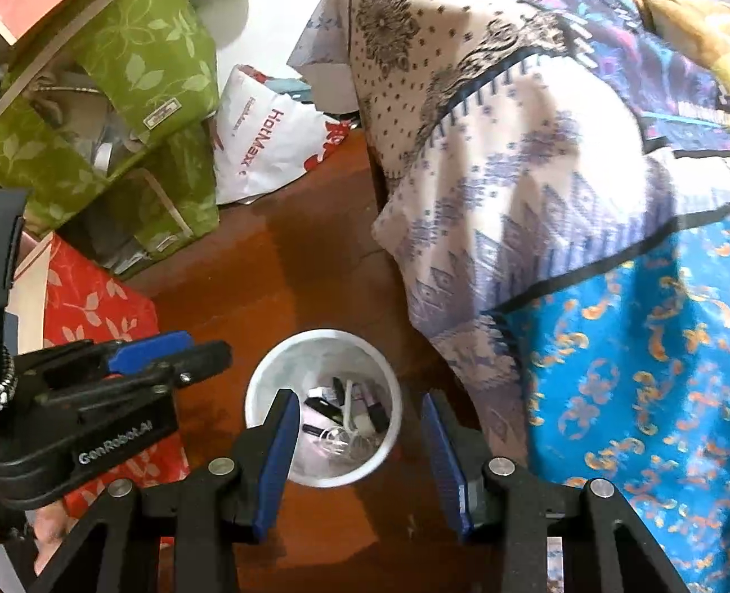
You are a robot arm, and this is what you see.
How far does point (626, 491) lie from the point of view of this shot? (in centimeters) Roughly 12.1 centimeters from the viewpoint.
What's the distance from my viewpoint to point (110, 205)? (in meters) Maybe 0.554 meters.
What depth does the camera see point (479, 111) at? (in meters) I'd estimate 0.155 meters.
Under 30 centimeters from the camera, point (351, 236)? no
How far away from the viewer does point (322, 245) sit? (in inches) Looks like 27.4 inches.
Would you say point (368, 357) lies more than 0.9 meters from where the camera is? no
